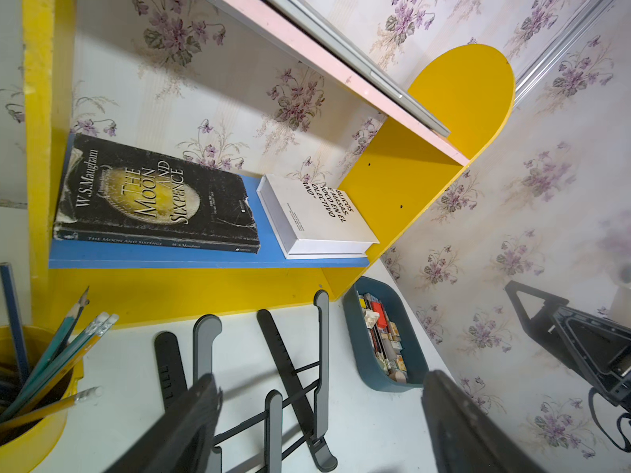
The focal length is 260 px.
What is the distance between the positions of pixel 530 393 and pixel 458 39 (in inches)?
32.46

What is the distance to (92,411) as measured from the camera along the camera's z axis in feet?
1.03

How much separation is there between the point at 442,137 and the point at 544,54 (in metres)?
0.60

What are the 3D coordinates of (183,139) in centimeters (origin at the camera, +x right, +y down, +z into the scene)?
(-23.4, -16.2, 47.9)

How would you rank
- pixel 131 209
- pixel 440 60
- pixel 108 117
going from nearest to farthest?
1. pixel 131 209
2. pixel 108 117
3. pixel 440 60

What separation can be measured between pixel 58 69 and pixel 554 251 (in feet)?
3.04

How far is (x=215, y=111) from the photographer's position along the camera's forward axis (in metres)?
0.47

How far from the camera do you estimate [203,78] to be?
0.43 m

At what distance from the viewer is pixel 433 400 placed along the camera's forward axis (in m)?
0.09

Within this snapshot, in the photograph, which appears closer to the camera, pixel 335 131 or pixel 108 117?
pixel 108 117

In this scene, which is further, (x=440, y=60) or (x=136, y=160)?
(x=440, y=60)

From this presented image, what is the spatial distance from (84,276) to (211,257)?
7.52 inches

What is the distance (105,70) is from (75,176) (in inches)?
6.69

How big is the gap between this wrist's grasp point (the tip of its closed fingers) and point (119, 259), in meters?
0.29

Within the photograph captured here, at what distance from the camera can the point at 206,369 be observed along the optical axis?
0.927 ft

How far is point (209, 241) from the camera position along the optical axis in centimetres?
35.0

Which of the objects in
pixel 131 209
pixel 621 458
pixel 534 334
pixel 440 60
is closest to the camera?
pixel 131 209

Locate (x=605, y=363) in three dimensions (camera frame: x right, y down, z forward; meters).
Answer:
(0.283, 0.116, 0.249)

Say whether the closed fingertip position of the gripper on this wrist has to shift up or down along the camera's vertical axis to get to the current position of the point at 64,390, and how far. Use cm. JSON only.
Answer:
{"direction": "down", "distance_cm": 7.6}

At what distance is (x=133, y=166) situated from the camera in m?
0.36

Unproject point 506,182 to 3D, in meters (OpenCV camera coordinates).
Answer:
(0.549, -0.144, 0.738)

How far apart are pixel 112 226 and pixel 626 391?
1.743 feet

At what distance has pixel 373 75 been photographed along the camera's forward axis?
0.799 ft

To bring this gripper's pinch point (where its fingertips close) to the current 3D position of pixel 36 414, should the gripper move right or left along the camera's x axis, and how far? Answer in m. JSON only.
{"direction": "left", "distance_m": 0.214}

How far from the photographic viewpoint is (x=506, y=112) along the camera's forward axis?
39.5 centimetres

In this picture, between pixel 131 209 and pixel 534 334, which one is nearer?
pixel 131 209

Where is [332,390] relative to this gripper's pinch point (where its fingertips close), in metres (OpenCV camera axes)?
(0.028, 0.218, 0.396)
